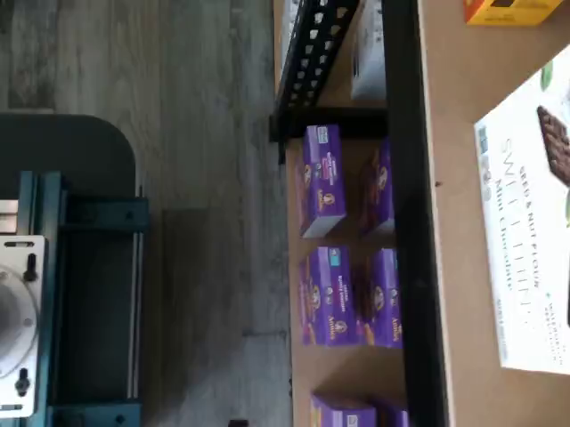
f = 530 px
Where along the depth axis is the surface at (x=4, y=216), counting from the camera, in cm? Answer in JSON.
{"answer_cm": 65.0}
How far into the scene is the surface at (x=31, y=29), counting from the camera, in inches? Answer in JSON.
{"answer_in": 42.2}
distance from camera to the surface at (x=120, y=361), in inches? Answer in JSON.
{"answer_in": 25.5}
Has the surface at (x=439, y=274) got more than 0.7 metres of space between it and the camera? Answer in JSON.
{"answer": false}
